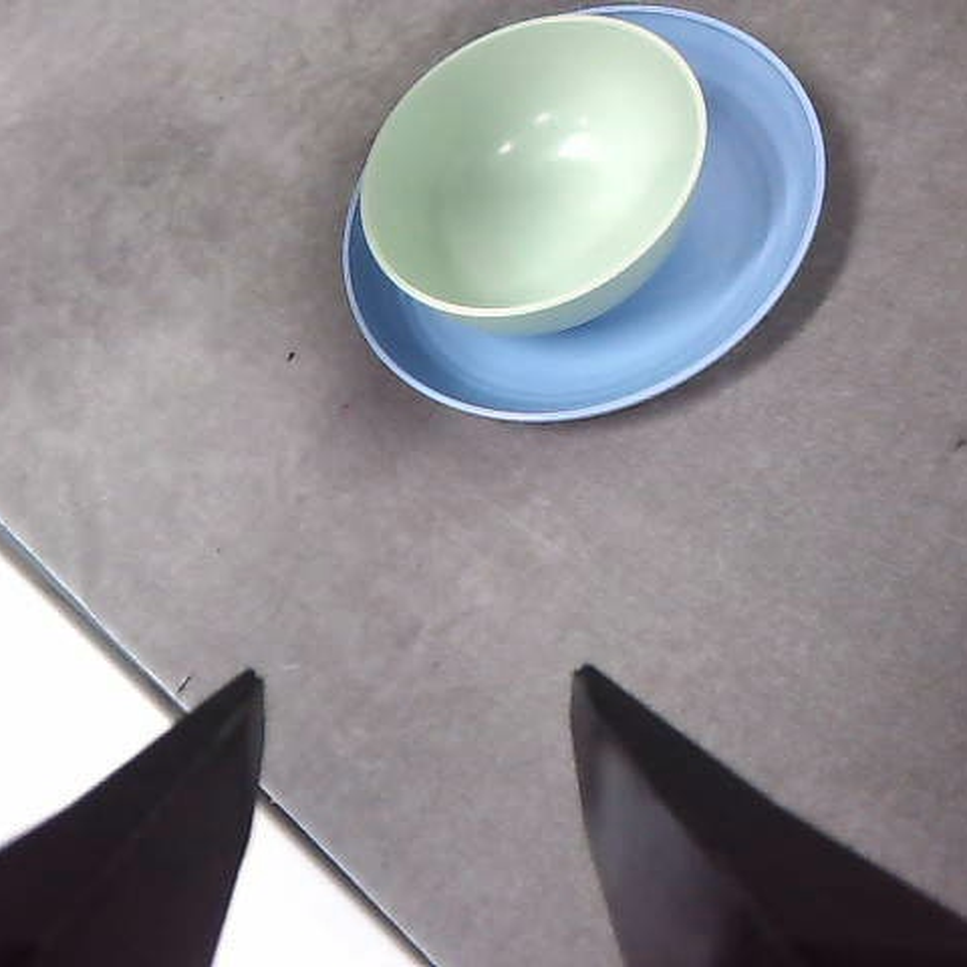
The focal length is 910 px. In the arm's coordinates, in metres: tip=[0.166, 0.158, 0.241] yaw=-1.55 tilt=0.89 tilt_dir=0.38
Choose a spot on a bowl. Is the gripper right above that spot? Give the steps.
Bowl: pixel (528, 180)
Going straight down, the gripper lands at: (667, 827)
Error right in the image ≈ -0.026 m
Error up in the image ≈ 0.269 m
Image right, in the arm's axes = (cos(yaw), sin(yaw)) = (cos(-1.55), sin(-1.55)) = (0.021, -1.000)
Image up, in the arm's axes = (-sin(yaw), cos(yaw)) = (1.000, 0.021)
Move = error right × image right + error up × image up = -0.026 × (0.021, -1.000) + 0.269 × (1.000, 0.021) = (0.268, 0.032) m
New position = tip + move = (0.166, 0.158) + (0.268, 0.032) = (0.434, 0.190) m
Length of the move = √(0.268² + 0.032²) = 0.270 m
Lined up (within 0.02 m)? 0.270 ≥ 0.02, so no
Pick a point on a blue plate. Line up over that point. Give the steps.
Blue plate: pixel (744, 242)
Going straight down, the gripper lands at: (667, 827)
Error right in the image ≈ 0.057 m
Error up in the image ≈ 0.216 m
Image right, in the arm's axes = (cos(yaw), sin(yaw)) = (cos(-1.55), sin(-1.55)) = (0.021, -1.000)
Image up, in the arm's axes = (-sin(yaw), cos(yaw)) = (1.000, 0.021)
Move = error right × image right + error up × image up = 0.057 × (0.021, -1.000) + 0.216 × (1.000, 0.021) = (0.217, -0.052) m
New position = tip + move = (0.166, 0.158) + (0.217, -0.052) = (0.383, 0.106) m
Length of the move = √(0.217² + (-0.052)²) = 0.223 m
Lined up before the move (within 0.02 m)? 0.223 ≥ 0.02, so no
